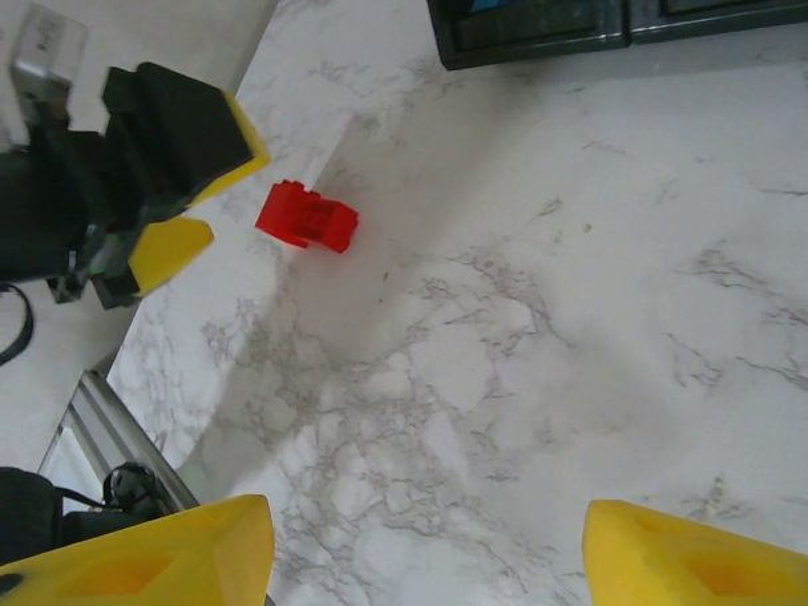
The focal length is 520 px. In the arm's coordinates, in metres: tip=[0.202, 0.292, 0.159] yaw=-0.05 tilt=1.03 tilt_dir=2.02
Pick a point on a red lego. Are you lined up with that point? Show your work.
Red lego: at (297, 215)
Going straight down, the gripper lands at: (667, 545)
Gap right in the picture ≈ -0.214 m
Gap up in the picture ≈ 0.227 m
Picture right, in the arm's axes = (cos(yaw), sin(yaw)) = (cos(-0.05), sin(-0.05)) = (0.999, -0.050)
Picture up, in the arm's axes = (-sin(yaw), cos(yaw)) = (0.050, 0.999)
Move = gap right * picture right + gap up * picture up = -0.214 * (0.999, -0.050) + 0.227 * (0.050, 0.999) = (-0.202, 0.237) m
New position = tip + move = (0.202, 0.292) + (-0.202, 0.237) = (0.000, 0.529) m
Length of the move = sqrt((-0.202)^2 + 0.237^2) = 0.311 m
Lined up (within 0.02 m)? 0.311 >= 0.02, so no
